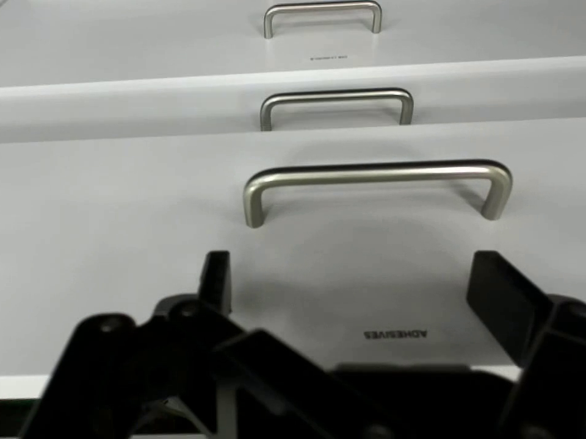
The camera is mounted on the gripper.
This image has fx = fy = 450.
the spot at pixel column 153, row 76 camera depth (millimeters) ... 389
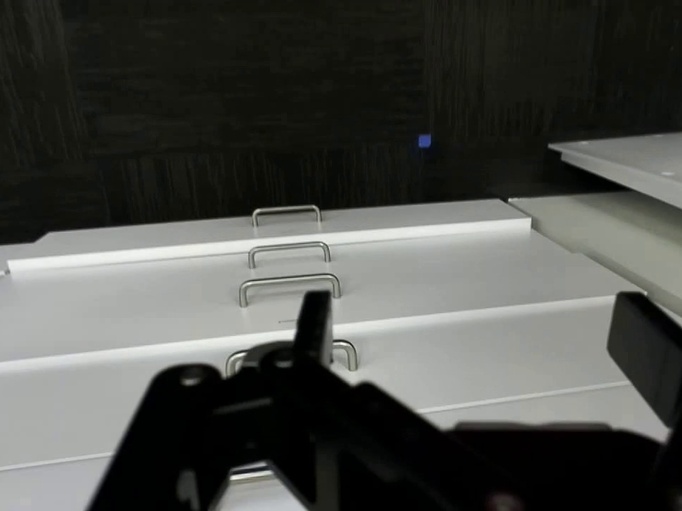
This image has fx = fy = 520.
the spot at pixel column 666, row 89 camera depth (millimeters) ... 1054
